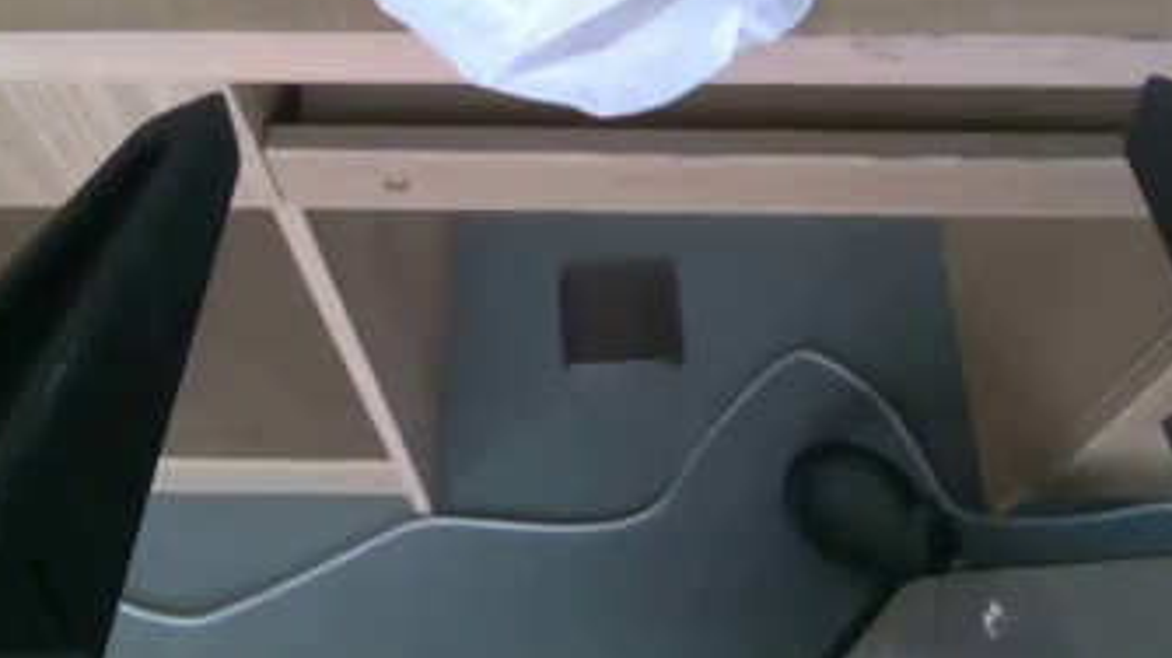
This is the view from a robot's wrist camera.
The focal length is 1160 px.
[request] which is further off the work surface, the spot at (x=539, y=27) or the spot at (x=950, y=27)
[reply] The spot at (x=539, y=27)
